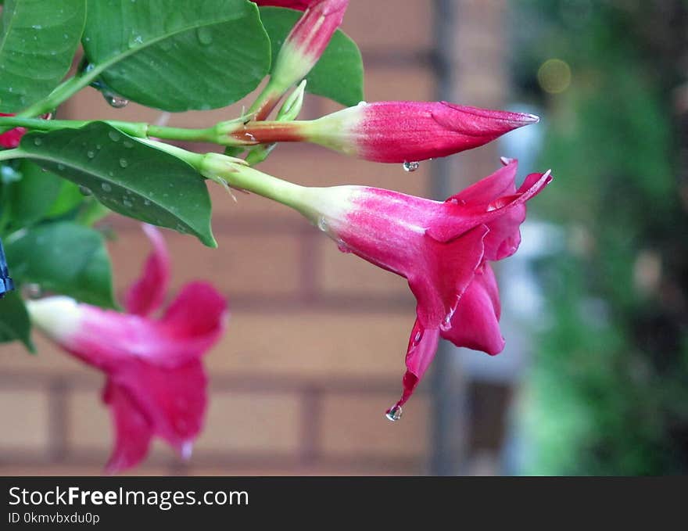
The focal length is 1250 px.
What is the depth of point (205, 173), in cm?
23.6
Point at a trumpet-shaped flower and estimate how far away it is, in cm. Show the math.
Position in the image: (145, 356)
Endpoints: (145, 227), (182, 455)
Size in the image = sqrt((182 - 145)^2 + (455 - 227)^2) = 231 px
Real size ≈ 6.4 cm
Depth = focal length * real size / size in the image = 1250 * 6.4 / 231 = 34.6 cm
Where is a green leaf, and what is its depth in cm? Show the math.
Position in the image: (127, 175)
Endpoints: (27, 133), (209, 214)
Size in the image = sqrt((209 - 27)^2 + (214 - 133)^2) = 199 px
Real size ≈ 3.7 cm
Depth = focal length * real size / size in the image = 1250 * 3.7 / 199 = 23.2 cm
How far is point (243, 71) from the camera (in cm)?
24.9
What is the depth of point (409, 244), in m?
0.243
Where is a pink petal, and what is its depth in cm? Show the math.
Position in the image: (489, 213)
Endpoints: (431, 237), (550, 181)
Size in the image = sqrt((550 - 431)^2 + (237 - 181)^2) = 132 px
Real size ≈ 2.5 cm
Depth = focal length * real size / size in the image = 1250 * 2.5 / 132 = 23.7 cm
